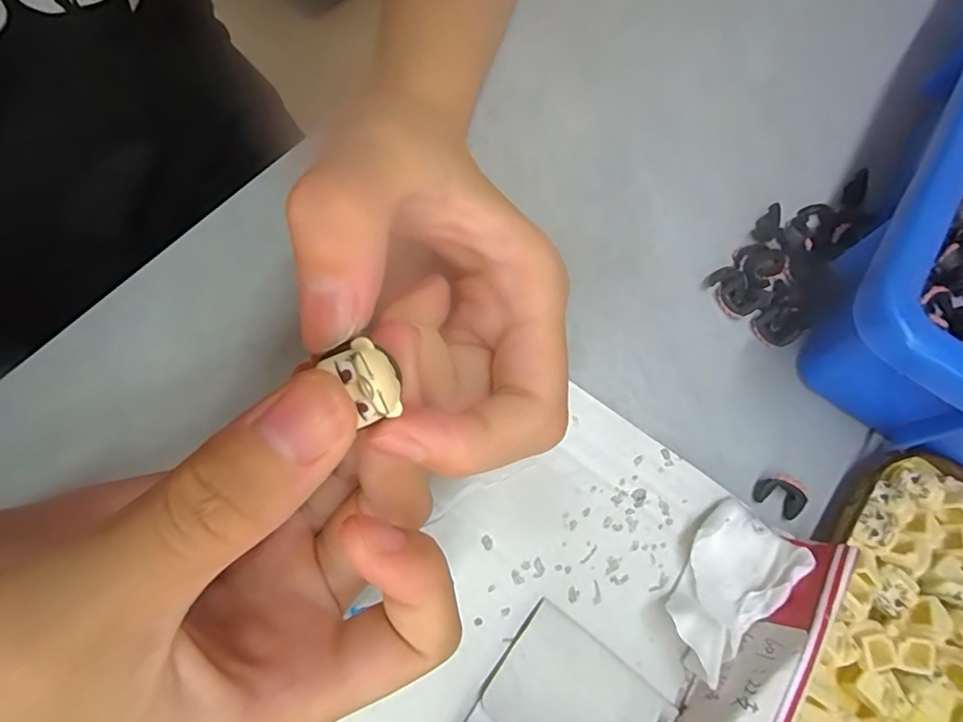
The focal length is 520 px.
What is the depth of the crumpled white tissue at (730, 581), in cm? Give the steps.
Endpoints: (811, 552), (706, 682)
Real span ≈ 5.4 cm
Apparent span = √((811 - 706)² + (682 - 552)²) = 167 px
Depth = focal length × real span / apparent span = 520 × 5.4 / 167 = 16.8 cm
